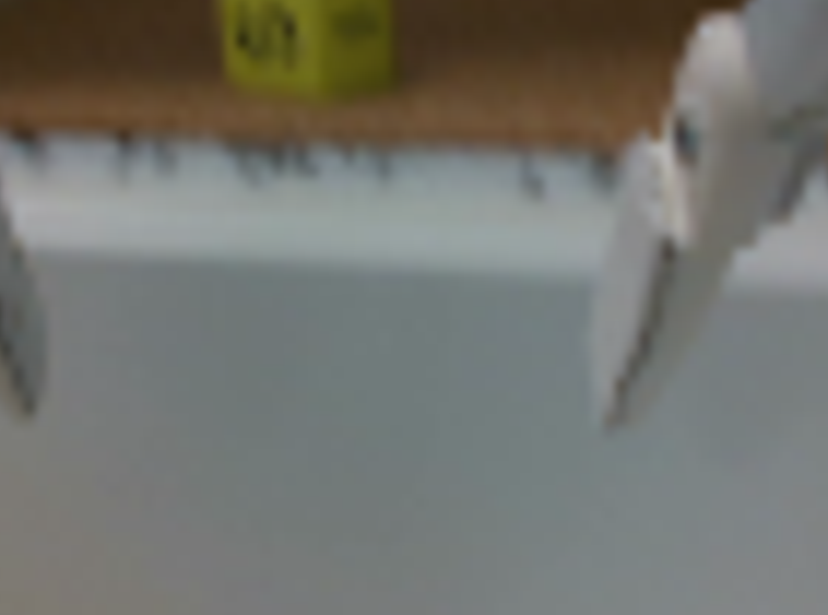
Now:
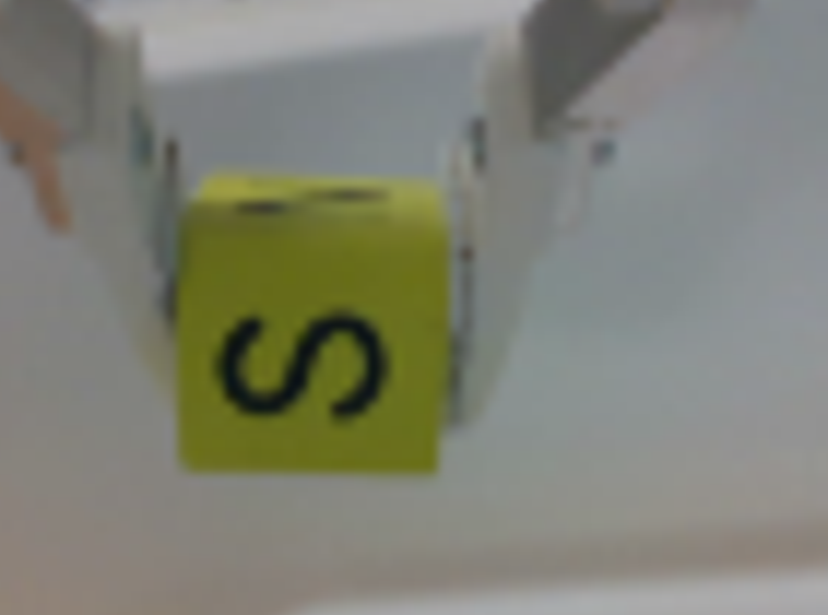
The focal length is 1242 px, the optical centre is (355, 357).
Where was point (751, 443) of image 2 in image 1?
out of view
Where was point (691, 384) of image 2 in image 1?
out of view
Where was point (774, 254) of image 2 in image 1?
out of view
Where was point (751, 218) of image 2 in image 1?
out of view
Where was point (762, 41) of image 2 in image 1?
out of view
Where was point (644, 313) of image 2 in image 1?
out of view
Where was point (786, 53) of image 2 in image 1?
out of view
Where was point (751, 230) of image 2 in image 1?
out of view
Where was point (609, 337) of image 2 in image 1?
out of view
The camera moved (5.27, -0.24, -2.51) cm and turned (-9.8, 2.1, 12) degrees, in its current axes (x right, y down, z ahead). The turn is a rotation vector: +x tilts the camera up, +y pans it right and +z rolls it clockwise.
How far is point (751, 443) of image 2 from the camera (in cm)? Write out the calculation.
Same point in image 1: out of view, so can't triangulate
Estimated depth ≈ 37.2 cm
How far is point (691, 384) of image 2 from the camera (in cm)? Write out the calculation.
Same point in image 1: out of view, so can't triangulate
Estimated depth ≈ 35.9 cm
